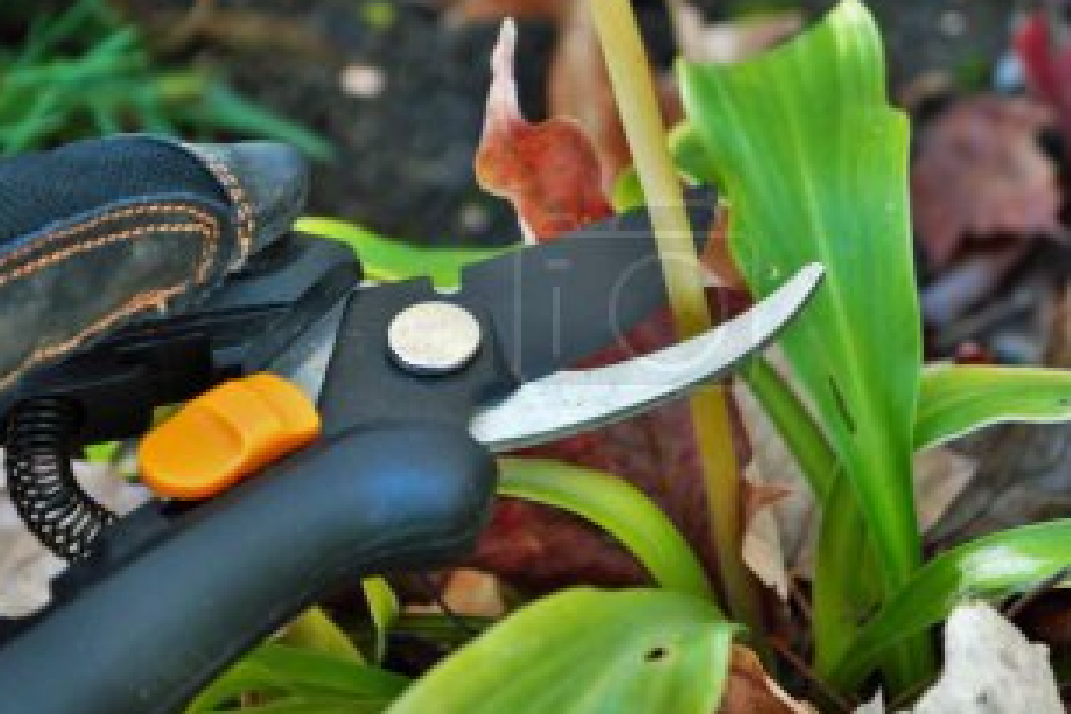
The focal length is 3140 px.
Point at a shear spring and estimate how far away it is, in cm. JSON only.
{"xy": [50, 477], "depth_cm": 47.9}
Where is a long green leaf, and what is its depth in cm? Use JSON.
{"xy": [838, 218], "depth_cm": 55.9}
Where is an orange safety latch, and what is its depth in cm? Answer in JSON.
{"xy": [225, 435], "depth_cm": 47.0}
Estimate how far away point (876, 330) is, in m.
0.546
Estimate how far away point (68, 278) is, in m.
0.457
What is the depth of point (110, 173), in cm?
47.0
